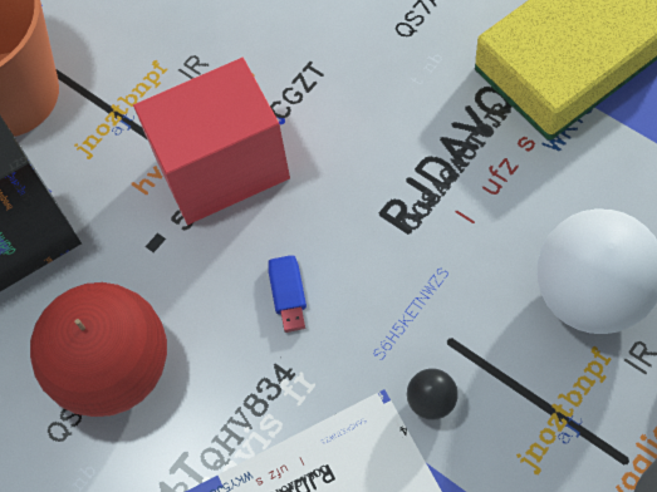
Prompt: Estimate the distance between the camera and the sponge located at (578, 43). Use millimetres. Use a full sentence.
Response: The distance between the camera and the sponge located at (578, 43) comes out to 641 mm.

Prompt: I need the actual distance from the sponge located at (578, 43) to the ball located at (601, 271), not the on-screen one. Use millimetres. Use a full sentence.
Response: Measured point to point, the sponge located at (578, 43) and the ball located at (601, 271) are 160 mm apart.

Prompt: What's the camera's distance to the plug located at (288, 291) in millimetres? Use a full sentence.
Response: Looking through the camera, the plug located at (288, 291) is about 615 mm away.

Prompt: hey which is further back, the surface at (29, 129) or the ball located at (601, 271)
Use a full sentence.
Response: Of the surface at (29, 129) and the ball located at (601, 271), the more distant from the viewpoint is the surface at (29, 129).

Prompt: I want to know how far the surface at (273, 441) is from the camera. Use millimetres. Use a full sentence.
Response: From the viewpoint of this photo, the surface at (273, 441) is 590 mm away.

